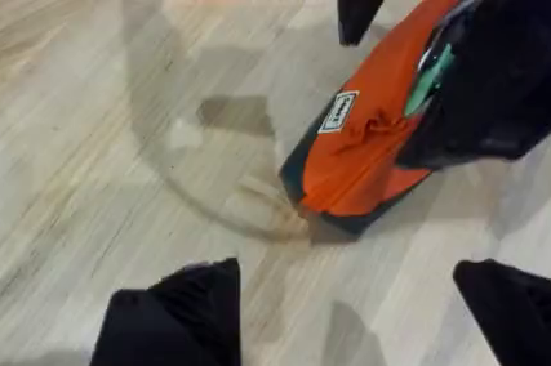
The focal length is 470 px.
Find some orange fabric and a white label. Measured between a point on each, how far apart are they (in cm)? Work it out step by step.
Orange fabric: at (354, 175), depth ~ 30.7 cm
White label: at (345, 98), depth ~ 33.8 cm
Difference in the image plane ~ 5.9 cm
Depth difference = 33.8 - 30.7 = 3.1 cm
Straight-line distance = sqrt(difference in the image plane**2 + depth difference**2) = sqrt(5.9**2 + 3.1**2) = 6.7 cm
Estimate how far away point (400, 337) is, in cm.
34.2
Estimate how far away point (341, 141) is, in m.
0.317
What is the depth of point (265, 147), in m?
0.367
